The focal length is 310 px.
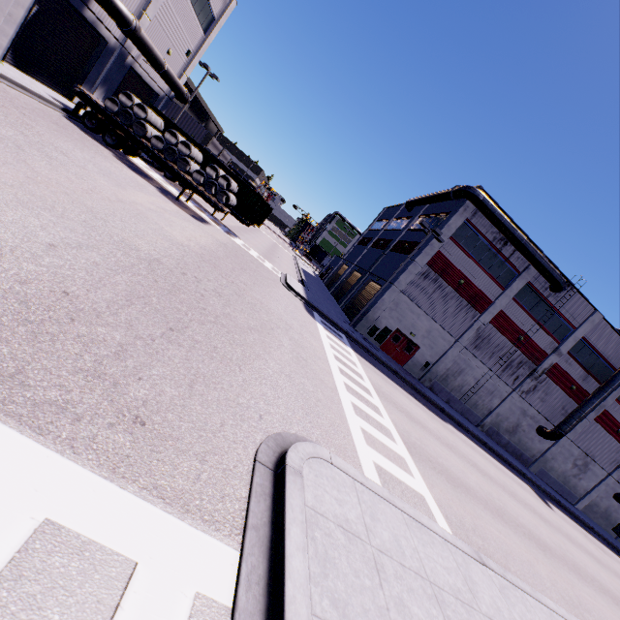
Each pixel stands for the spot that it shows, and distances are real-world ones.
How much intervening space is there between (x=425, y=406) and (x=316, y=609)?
19.3m

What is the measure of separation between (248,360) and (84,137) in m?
16.1

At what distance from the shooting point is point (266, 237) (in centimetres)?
4859

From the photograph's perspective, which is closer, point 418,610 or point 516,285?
point 418,610

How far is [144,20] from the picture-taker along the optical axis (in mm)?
20375

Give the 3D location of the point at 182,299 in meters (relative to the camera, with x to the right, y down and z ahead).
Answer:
(-3.15, -0.25, 7.68)

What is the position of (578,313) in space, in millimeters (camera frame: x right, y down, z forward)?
(24092, 304, 27781)

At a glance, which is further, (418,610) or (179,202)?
(179,202)

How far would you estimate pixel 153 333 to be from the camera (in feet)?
18.4

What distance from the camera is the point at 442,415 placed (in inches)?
884

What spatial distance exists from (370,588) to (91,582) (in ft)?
10.3

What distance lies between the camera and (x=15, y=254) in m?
4.79

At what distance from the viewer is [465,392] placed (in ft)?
95.1

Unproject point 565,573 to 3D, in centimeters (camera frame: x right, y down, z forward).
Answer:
(917, 949, 1114)

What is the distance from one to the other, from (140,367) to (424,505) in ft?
24.0

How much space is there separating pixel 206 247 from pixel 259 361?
8383 millimetres

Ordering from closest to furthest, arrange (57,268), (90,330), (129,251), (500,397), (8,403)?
(8,403) < (90,330) < (57,268) < (129,251) < (500,397)

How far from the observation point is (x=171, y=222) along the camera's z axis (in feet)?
44.4

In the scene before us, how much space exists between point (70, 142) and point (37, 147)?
157 inches

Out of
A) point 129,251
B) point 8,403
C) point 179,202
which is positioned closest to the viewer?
point 8,403

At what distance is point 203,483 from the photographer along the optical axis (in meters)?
3.74

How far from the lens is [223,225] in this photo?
24.7 m

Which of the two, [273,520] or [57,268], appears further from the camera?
[57,268]
